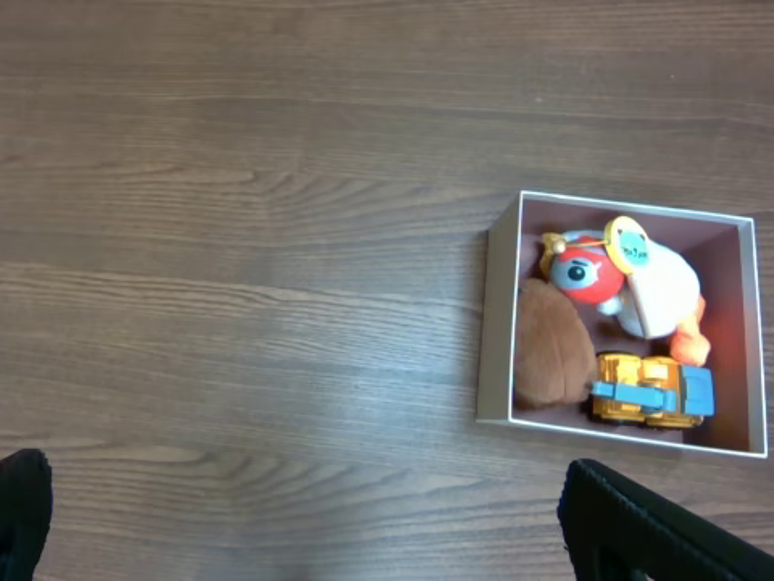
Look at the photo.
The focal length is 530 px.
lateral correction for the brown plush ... right: 19.4 centimetres
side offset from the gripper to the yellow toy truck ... right: 26.4 centimetres
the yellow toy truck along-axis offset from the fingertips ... 25.8 centimetres
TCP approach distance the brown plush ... 27.4 centimetres
